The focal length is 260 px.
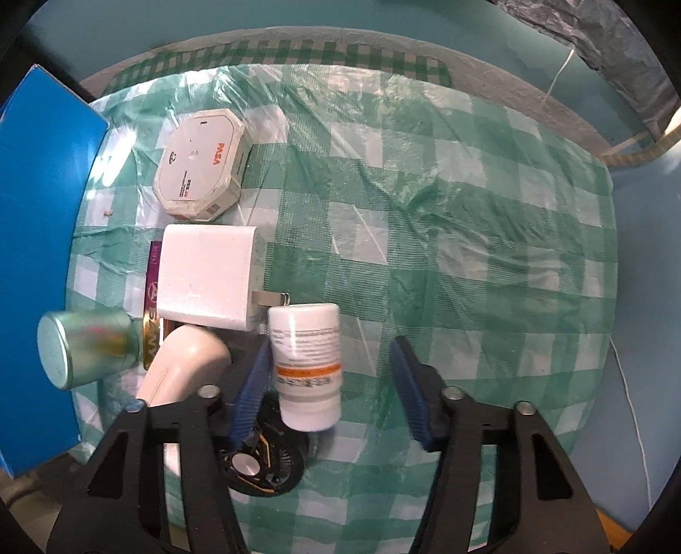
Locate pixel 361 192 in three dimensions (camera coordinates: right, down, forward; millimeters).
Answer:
(18, -46, 138)

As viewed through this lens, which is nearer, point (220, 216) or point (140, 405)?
point (140, 405)

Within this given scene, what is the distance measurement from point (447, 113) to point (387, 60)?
56.1 cm

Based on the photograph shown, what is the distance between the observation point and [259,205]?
13.8 cm

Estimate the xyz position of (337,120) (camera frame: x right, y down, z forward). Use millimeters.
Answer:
(5, -95, 141)

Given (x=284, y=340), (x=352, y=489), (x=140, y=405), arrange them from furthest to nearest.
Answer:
(x=352, y=489)
(x=284, y=340)
(x=140, y=405)

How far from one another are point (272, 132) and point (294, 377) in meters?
0.136

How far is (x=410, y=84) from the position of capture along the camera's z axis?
14.2 centimetres

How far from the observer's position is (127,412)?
2.23 inches

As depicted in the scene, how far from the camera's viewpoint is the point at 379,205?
0.137 metres

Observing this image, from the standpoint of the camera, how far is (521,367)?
0.427 feet

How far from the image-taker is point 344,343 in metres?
0.134

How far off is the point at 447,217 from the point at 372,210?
0.044 meters

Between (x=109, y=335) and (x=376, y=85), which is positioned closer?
(x=109, y=335)

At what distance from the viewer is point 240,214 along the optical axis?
0.138 meters

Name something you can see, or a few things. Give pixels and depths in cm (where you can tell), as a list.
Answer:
- beige case (183, 366): 10.0 cm
- green checked plastic cloth (447, 238): 13.6 cm
- white cord (625, 384)
- grey plastic sheet (596, 38)
- octagonal white box (199, 162): 12.0 cm
- white pill bottle (307, 366): 10.4 cm

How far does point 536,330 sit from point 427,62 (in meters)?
0.698

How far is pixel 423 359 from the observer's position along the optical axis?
5.22 inches
